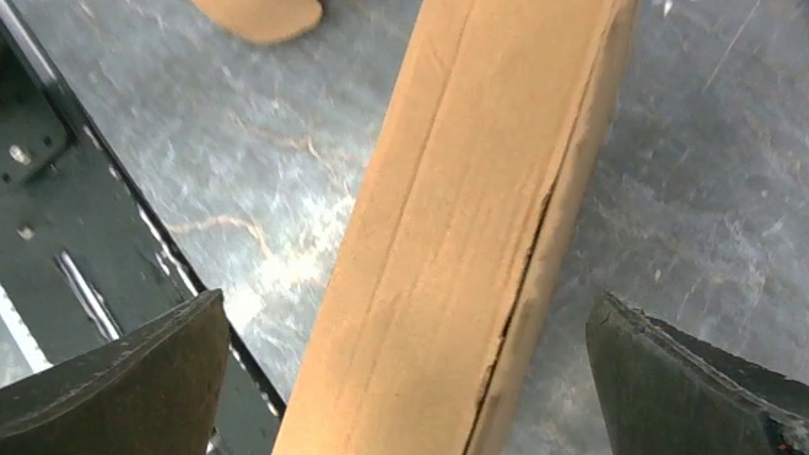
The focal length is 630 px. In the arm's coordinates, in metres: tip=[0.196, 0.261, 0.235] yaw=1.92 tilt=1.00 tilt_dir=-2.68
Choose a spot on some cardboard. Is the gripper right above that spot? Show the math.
Cardboard: pixel (460, 226)
Spot straight below the gripper: (432, 301)
Offset right in the image ≈ 0.008 m
Offset up in the image ≈ 0.023 m
Image right, in the arm's axes = (cos(yaw), sin(yaw)) = (cos(1.92), sin(1.92)) = (-0.342, 0.940)
Image up, in the arm's axes = (-sin(yaw), cos(yaw)) = (-0.940, -0.342)
Move = offset right × image right + offset up × image up = 0.008 × (-0.342, 0.940) + 0.023 × (-0.940, -0.342) = (-0.024, 0.000) m
New position = tip + move = (0.196, 0.261) + (-0.024, 0.000) = (0.172, 0.261) m
Distance to move = √((-0.024)² + 0.000²) = 0.024 m
Lined up (within 0.02 m)? 0.024 ≥ 0.02, so no
